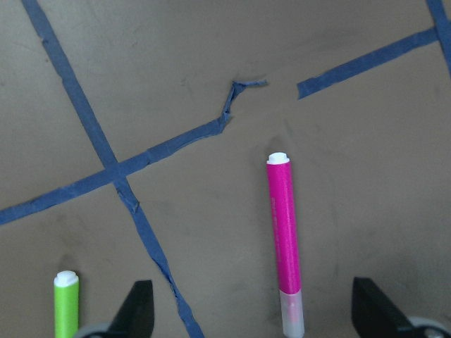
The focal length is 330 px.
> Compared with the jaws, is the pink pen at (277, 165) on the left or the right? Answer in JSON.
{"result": "right"}
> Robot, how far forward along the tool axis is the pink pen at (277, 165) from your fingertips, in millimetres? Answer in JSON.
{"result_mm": 60}
